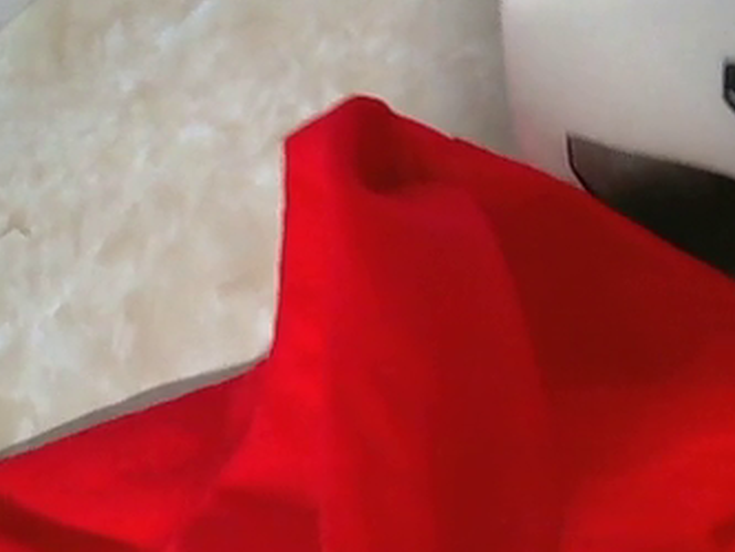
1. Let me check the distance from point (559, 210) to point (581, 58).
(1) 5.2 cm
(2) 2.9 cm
2
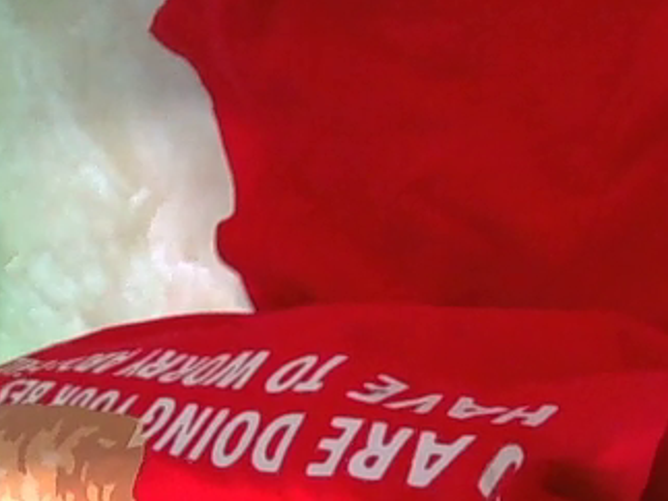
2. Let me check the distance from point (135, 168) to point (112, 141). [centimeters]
1.8 cm
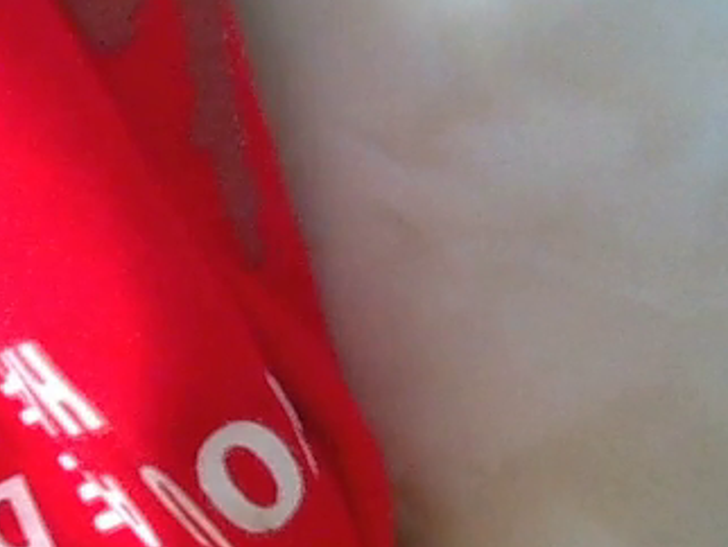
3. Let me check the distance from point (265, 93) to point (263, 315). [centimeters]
1.9 cm
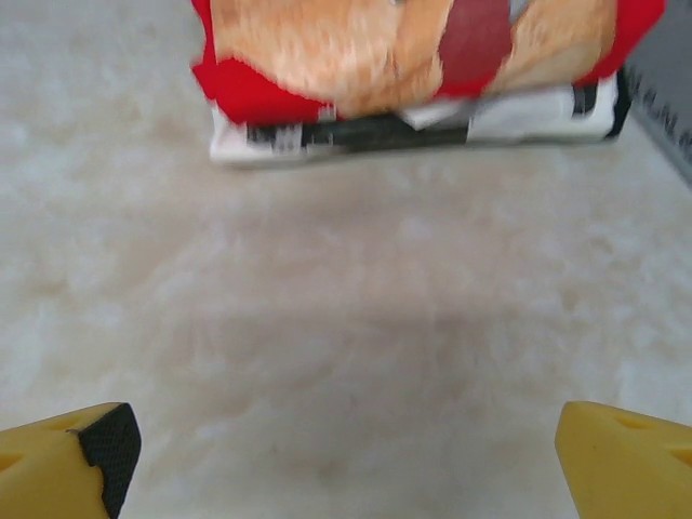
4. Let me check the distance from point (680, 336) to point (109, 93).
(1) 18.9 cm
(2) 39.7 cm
2
